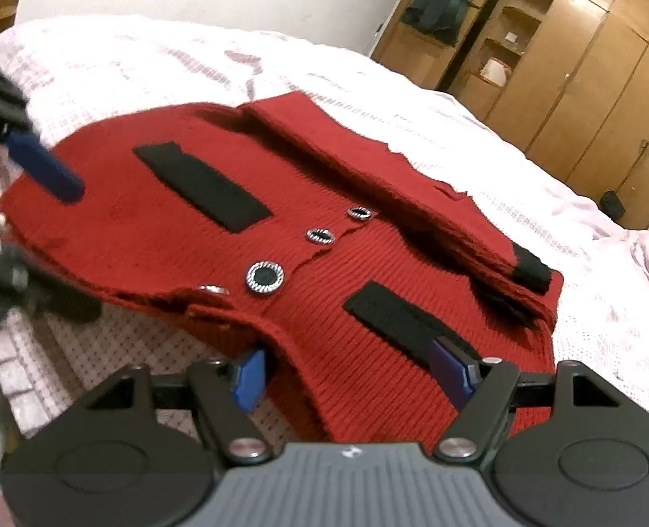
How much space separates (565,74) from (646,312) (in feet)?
7.948

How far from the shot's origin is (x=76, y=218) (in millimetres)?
190

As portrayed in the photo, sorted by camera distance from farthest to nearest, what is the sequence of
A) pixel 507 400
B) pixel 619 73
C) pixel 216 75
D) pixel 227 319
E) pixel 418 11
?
1. pixel 418 11
2. pixel 619 73
3. pixel 216 75
4. pixel 227 319
5. pixel 507 400

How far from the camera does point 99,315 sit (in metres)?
0.193

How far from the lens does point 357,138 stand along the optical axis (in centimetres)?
45.6

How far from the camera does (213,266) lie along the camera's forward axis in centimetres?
20.6

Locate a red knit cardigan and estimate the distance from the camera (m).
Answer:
(347, 297), 0.228 m

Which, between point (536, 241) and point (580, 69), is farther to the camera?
point (580, 69)

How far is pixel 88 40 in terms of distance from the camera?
0.450 meters

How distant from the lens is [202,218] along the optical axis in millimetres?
231

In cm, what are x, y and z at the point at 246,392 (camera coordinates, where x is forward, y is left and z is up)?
(9.7, 2.2, -3.6)

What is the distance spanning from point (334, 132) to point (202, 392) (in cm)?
38.9

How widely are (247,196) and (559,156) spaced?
2.798 meters

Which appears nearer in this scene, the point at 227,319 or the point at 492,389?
the point at 492,389

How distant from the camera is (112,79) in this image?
373 mm

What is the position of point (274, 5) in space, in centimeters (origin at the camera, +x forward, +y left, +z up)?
(200.9, 38.2, 176.9)

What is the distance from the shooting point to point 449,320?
24.9 cm

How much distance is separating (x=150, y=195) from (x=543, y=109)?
9.379ft
